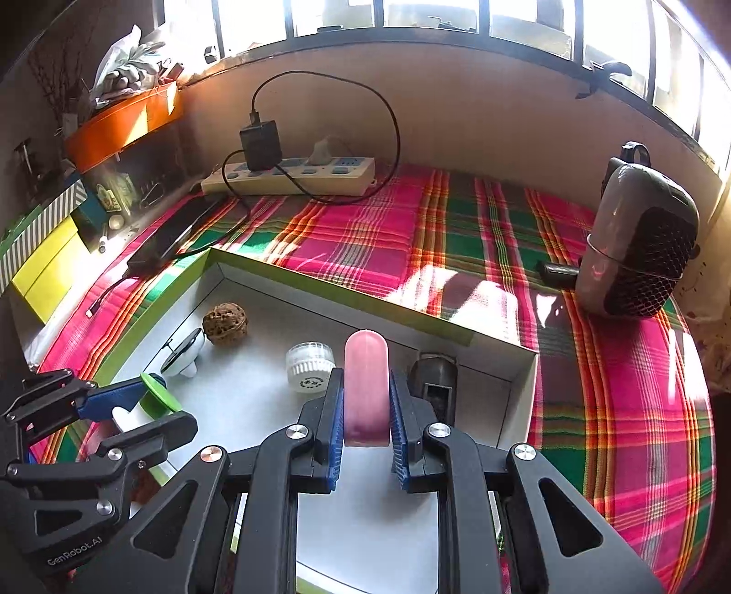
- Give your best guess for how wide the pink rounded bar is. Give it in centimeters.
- approx. 1.7 centimeters
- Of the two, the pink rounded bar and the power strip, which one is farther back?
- the power strip
